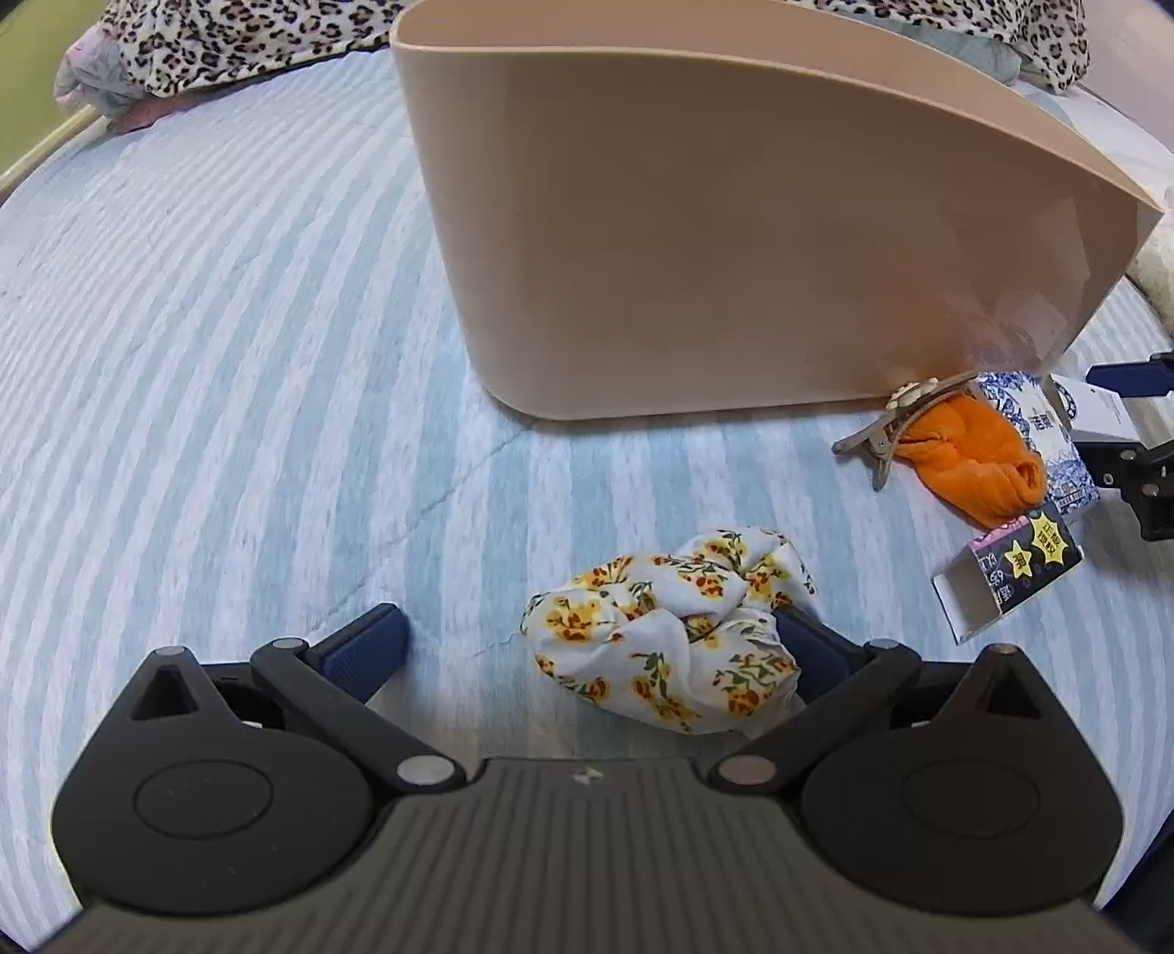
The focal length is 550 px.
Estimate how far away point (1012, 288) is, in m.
0.13
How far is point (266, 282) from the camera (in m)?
0.21
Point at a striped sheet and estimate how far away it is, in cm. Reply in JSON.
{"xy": [221, 368], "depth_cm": 18.4}
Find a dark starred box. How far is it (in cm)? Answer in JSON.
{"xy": [1013, 580], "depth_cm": 11.8}
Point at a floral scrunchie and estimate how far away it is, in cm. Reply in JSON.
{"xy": [676, 639], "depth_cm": 10.9}
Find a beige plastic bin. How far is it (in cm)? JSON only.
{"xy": [705, 221], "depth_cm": 10.4}
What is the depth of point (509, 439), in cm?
16.9
